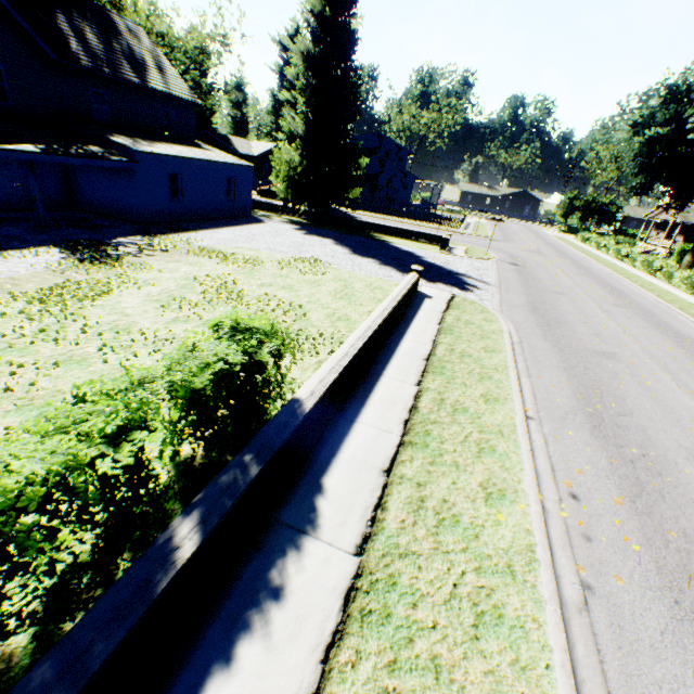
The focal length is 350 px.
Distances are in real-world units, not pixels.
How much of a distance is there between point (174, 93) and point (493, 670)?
31.5 meters

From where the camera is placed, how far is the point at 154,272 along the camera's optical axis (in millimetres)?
11703

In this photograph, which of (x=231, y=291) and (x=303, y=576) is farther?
(x=231, y=291)

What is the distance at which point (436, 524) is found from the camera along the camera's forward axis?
4.37m

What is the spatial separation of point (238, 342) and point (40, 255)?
1156 centimetres

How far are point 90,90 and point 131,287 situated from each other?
668 inches

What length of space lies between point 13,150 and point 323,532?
17.5m

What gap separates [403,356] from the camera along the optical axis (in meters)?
8.51

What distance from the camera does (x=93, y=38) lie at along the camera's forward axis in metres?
20.2

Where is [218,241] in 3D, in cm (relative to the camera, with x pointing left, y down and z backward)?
(639, -526, -1727)

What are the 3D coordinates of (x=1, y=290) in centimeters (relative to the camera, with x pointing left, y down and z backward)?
(880, -145, -884)

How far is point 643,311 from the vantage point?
16.7 metres

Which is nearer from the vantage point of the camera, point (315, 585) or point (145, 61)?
point (315, 585)

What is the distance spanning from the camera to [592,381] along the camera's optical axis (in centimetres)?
899

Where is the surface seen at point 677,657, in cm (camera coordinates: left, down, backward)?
(-333, 314, -350)

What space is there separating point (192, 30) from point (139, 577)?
1717 inches

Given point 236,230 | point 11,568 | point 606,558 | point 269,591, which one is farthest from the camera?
point 236,230

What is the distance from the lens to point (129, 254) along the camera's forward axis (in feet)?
43.3

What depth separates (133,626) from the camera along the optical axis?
2498 mm

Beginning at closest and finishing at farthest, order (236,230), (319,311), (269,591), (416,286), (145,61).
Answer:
(269,591)
(319,311)
(416,286)
(236,230)
(145,61)

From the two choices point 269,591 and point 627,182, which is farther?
point 627,182

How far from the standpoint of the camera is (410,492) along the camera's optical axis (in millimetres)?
4754

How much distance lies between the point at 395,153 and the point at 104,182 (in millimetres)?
45047
